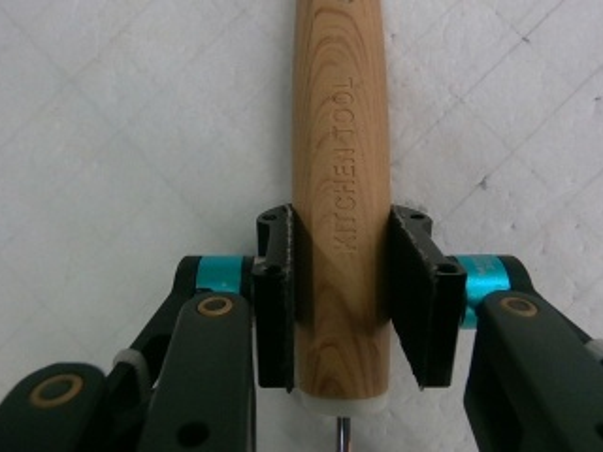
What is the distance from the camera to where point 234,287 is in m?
0.074

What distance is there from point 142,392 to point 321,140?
0.181ft

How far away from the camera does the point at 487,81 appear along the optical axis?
0.108 metres

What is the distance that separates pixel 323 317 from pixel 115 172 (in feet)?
0.234

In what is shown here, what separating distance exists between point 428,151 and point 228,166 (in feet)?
0.175

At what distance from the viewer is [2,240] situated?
11.3cm

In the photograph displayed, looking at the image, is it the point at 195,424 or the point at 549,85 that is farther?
the point at 549,85

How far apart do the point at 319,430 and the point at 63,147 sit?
10.4cm

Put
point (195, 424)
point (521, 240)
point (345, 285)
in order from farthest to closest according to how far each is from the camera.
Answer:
point (521, 240) > point (345, 285) > point (195, 424)

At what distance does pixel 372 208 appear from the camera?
3.23 inches

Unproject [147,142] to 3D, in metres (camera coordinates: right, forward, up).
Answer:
(-0.042, 0.112, 0.023)

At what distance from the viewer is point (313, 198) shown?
8.3 centimetres

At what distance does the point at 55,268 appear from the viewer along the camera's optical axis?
0.368ft

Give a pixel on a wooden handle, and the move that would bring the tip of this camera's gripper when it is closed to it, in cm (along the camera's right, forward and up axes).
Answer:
(342,121), offset (0.0, -3.0, 2.8)

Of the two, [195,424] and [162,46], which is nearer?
[195,424]

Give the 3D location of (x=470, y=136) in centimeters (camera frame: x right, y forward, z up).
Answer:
(4.4, 10.8, 2.4)

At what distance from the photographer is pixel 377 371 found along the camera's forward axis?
0.083 meters

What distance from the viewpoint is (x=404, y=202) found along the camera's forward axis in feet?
0.355
